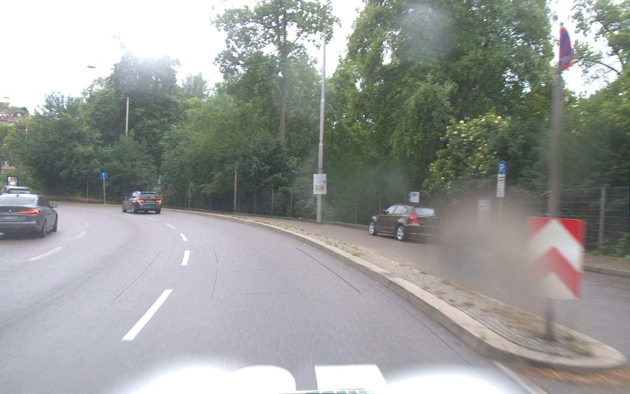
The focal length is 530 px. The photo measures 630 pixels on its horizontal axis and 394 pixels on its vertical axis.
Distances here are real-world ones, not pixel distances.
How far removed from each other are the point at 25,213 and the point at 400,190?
18265 mm

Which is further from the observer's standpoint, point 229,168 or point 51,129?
point 51,129

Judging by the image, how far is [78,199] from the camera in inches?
2326

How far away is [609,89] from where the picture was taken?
165 ft

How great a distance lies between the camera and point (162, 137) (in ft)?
210

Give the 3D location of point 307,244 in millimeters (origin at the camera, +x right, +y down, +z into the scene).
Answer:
(-395, 1458, 16112)

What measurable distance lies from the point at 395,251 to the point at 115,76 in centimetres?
5753

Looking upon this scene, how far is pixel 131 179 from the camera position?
200 ft

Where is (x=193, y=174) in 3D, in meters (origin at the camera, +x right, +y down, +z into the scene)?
(-11.94, -1.77, 49.93)

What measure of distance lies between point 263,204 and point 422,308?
39.7m

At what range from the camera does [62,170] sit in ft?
199

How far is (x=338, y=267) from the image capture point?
1131cm

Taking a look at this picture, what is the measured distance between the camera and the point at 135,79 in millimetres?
64152

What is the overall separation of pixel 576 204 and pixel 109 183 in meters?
51.8

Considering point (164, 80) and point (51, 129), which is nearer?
point (51, 129)

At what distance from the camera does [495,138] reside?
22067 millimetres

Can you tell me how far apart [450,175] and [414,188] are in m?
5.39

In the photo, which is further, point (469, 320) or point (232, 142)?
point (232, 142)

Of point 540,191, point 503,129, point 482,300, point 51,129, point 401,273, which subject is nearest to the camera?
point 482,300

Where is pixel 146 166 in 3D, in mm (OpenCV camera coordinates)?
(-20803, -3055, 63291)

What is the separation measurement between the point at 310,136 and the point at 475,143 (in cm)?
2485

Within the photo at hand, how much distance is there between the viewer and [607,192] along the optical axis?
17038 mm

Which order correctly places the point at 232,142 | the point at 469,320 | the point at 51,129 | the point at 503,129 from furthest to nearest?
the point at 51,129, the point at 232,142, the point at 503,129, the point at 469,320
